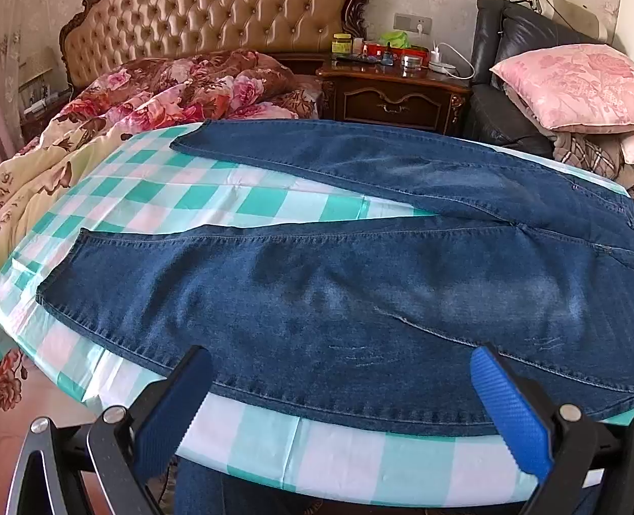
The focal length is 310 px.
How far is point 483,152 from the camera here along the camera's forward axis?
19.49 inches

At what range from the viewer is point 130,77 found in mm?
1212

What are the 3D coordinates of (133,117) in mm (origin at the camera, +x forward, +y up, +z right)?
(741, 411, -551)

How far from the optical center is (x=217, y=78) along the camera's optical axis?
38.06 inches

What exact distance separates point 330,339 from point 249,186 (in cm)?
27.5

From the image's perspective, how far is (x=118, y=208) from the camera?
16.69 inches

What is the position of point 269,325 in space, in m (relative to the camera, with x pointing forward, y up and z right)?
(0.285, -0.063, -0.045)

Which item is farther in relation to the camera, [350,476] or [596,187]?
[596,187]

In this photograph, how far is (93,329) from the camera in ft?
0.93

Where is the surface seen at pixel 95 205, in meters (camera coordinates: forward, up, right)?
(0.435, 0.089, -0.384)

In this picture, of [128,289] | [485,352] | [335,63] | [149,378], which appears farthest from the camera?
[335,63]

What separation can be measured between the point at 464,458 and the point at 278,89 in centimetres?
126.0

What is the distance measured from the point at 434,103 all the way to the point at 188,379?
3.999ft

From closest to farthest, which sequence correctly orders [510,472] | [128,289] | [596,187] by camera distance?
[510,472], [128,289], [596,187]

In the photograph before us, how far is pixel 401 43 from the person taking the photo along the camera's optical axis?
112.3 cm

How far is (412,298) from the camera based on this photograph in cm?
29.6

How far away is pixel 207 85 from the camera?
3.001ft

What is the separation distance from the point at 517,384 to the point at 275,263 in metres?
0.28

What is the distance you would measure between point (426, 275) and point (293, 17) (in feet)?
4.84

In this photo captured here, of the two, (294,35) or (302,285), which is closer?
(302,285)

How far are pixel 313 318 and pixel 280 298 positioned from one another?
0.129 ft

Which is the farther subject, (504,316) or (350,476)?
(504,316)

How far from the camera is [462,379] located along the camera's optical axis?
232 mm
